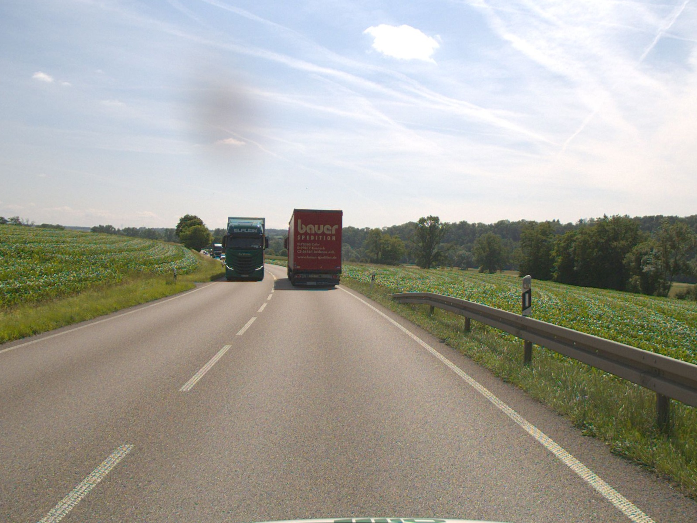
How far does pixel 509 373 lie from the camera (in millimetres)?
9119

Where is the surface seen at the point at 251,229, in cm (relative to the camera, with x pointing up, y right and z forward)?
(209, -654, 4737)

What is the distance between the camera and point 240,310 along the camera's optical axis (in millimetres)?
20761

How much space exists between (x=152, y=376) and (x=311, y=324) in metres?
7.54

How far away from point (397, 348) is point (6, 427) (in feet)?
22.5

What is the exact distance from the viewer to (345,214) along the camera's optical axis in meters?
36.1

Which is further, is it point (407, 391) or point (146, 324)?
point (146, 324)

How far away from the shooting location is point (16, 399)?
25.2 feet

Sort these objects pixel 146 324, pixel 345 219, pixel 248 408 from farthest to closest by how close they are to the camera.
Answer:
1. pixel 345 219
2. pixel 146 324
3. pixel 248 408

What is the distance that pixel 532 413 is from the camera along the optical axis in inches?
278

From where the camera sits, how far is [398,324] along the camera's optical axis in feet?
54.7

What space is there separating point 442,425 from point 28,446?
3559 mm

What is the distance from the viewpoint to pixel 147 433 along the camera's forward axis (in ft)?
20.3

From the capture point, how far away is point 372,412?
7.00 m

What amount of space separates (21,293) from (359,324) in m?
15.0

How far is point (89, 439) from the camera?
5.94m

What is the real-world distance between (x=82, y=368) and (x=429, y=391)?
194 inches

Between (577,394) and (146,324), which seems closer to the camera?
(577,394)

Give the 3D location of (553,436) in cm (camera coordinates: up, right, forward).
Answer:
(-147, 180, 618)

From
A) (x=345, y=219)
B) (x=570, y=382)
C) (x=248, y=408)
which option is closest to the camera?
(x=248, y=408)

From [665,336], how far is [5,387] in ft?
78.0

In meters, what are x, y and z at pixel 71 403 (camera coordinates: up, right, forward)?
(-1.43, -2.93, 7.47)

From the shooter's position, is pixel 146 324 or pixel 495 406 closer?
pixel 495 406
